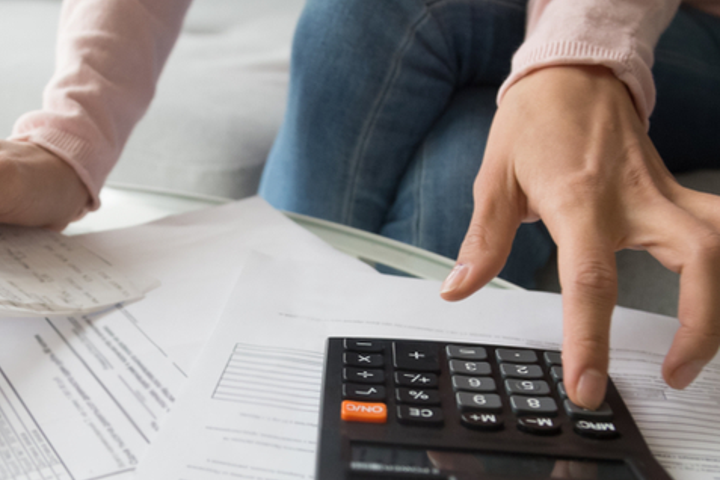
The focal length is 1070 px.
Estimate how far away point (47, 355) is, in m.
0.422
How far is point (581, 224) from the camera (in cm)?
39.8
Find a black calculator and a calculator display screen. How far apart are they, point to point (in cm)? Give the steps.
Black calculator: at (483, 444), depth ≈ 34.7 cm
Calculator display screen: at (486, 464), depth ≈ 33.9 cm
Difference across the image ≈ 0.5 cm
Depth difference = 34.7 − 33.9 = 0.8 cm
Total distance = √(difference across the image² + depth difference²) = √(0.5² + 0.8²) = 0.9 cm
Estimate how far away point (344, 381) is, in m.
0.375
